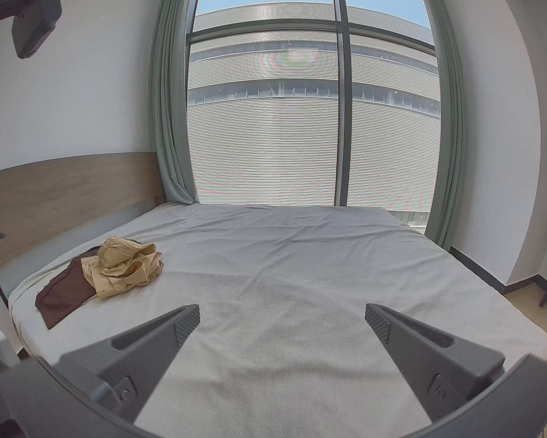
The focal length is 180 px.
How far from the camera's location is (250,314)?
16.38 inches

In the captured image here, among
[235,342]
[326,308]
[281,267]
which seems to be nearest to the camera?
[235,342]

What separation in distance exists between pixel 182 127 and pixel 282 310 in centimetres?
152.8

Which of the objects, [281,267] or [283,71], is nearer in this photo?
[281,267]

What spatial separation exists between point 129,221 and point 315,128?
1.67m

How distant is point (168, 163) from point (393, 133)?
1925 mm

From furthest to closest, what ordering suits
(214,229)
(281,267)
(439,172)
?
(439,172) → (214,229) → (281,267)

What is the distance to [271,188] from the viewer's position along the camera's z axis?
5.098ft

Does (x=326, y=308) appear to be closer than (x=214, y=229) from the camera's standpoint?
Yes

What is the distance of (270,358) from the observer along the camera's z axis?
30.0 centimetres

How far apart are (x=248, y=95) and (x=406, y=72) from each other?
143.8cm

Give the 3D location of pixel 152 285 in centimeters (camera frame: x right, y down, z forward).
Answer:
(-40.1, 21.7, 50.4)

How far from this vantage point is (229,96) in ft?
4.34

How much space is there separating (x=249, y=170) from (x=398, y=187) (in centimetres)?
133.5

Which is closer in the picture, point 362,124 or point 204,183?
point 362,124

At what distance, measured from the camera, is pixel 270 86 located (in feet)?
4.22

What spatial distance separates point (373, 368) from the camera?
0.808 feet

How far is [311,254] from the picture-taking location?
0.69 metres

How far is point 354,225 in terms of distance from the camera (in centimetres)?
98.9

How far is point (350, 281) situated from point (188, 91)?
1.86 m

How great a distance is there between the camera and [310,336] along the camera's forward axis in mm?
345

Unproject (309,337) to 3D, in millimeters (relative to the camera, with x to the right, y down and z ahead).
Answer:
(77, 259, 343)

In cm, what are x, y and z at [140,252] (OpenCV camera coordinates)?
(-47.7, 12.1, 54.8)
